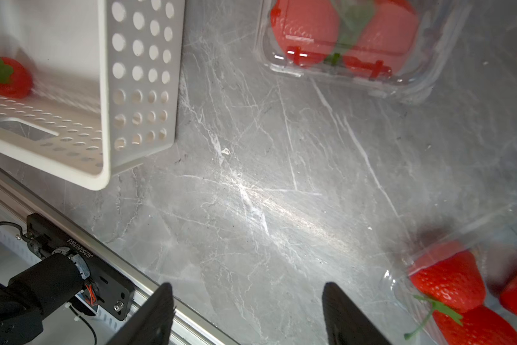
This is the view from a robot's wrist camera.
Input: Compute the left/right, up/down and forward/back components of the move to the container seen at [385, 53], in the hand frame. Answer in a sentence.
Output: Getting the fingertips onto the container seen at [385, 53] requires moving 71 mm to the right, 89 mm up and 64 mm forward.
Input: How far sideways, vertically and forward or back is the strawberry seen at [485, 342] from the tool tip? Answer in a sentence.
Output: Seen from the gripper's frame, the fingertips reach the strawberry seen at [485, 342] by moving 152 mm to the right, 65 mm down and 17 mm forward.
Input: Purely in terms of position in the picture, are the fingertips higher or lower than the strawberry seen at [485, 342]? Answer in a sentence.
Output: The fingertips are higher in the picture.
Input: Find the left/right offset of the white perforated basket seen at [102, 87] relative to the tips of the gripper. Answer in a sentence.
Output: The arm's lateral step to align the jaws with the white perforated basket seen at [102, 87] is 86 mm to the left.
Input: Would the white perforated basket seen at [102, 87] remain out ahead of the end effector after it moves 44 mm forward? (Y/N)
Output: Y
